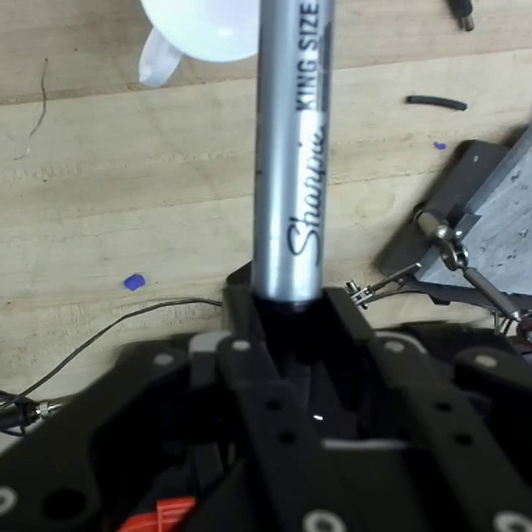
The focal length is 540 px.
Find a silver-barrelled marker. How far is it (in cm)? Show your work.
Position in the image: (293, 156)
Endpoints: (256, 150), (327, 153)
Size in the image = sqrt((327 - 256)^2 + (153 - 150)^2) = 71 px
Actual size: about 2.0 cm
Depth = focal length * actual size / size in the image = 540 * 2.0 / 71 = 15.2 cm
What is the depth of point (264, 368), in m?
0.12
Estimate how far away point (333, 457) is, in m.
0.09
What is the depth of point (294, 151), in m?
0.15
